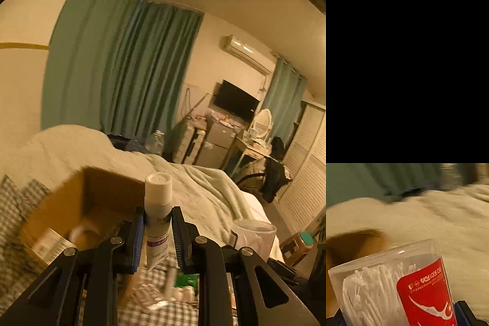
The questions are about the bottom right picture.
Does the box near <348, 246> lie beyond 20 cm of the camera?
yes

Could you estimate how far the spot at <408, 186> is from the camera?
234.4 cm

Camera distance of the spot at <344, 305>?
8.4 cm

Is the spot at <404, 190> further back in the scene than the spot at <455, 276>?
yes

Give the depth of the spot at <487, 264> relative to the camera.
39.6 cm

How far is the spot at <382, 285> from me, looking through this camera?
8.1 cm

